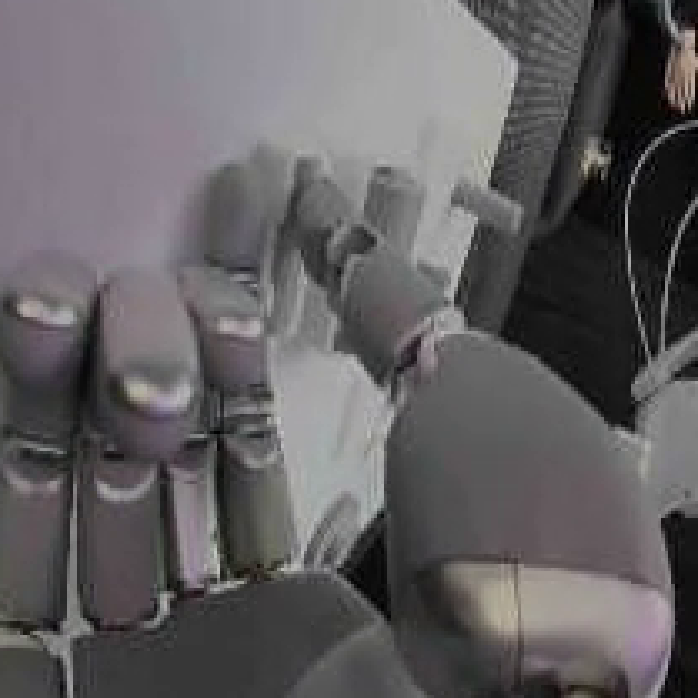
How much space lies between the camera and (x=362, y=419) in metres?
0.308

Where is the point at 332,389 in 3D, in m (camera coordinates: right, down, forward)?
(-0.009, 0.017, 0.245)

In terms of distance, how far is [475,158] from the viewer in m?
0.313

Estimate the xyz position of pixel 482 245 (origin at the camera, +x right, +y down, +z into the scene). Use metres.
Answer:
(0.138, -0.084, 0.447)

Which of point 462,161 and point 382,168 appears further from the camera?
point 462,161

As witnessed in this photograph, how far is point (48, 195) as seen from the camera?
0.281 ft

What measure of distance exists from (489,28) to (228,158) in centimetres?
22.4

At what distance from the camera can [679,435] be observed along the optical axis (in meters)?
0.300

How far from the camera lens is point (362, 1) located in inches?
5.91

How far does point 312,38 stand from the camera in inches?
5.39

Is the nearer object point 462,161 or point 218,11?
point 218,11

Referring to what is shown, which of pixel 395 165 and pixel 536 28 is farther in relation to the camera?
pixel 536 28

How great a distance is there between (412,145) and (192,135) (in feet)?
0.447

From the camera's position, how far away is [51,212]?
0.289 ft

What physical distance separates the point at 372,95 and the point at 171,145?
98mm

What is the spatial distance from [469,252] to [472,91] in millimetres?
159

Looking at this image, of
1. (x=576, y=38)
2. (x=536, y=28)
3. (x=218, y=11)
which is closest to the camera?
(x=218, y=11)

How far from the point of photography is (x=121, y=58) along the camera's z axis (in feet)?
0.287

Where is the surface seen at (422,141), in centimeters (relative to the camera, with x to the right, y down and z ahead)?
(4.0, -8.8, 22.9)

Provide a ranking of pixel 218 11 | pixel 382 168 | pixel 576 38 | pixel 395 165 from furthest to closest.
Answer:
1. pixel 576 38
2. pixel 395 165
3. pixel 382 168
4. pixel 218 11

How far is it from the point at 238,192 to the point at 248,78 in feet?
0.096

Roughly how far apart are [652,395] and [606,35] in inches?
48.63

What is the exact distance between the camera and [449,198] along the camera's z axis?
11.34 inches
